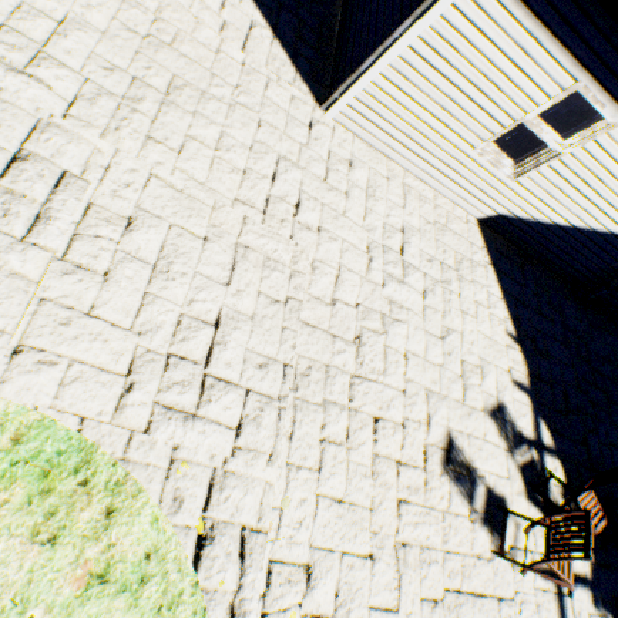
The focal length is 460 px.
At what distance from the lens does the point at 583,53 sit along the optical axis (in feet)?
17.6

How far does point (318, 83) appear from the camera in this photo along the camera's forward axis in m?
6.69

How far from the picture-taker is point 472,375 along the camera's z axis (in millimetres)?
6723

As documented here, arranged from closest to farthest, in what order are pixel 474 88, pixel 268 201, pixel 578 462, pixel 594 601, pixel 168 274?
pixel 168 274, pixel 268 201, pixel 474 88, pixel 594 601, pixel 578 462

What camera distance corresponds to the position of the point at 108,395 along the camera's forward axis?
3.68 metres

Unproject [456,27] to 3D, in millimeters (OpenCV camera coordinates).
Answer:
(1754, -3371, 5211)

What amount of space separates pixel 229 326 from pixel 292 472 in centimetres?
150

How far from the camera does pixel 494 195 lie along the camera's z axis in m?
7.68

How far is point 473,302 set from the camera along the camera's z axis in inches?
289

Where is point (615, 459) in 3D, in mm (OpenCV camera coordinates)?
(5268, 2524, 8461)

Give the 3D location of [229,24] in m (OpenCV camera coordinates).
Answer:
(-1.10, -3.95, 5.89)

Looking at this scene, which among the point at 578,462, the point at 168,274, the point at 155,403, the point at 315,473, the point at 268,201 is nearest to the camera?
the point at 155,403

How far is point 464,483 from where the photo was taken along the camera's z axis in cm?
593

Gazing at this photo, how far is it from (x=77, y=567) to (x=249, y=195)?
3.77 meters

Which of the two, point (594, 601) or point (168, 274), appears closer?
point (168, 274)

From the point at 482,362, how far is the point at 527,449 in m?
1.36

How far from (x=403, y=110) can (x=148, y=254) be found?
426 cm

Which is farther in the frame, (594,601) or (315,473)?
(594,601)

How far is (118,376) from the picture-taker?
3.76m

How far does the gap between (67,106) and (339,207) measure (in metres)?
3.44

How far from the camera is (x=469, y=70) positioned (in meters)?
5.69

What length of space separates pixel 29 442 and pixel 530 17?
6.49m

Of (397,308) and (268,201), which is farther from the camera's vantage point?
(397,308)
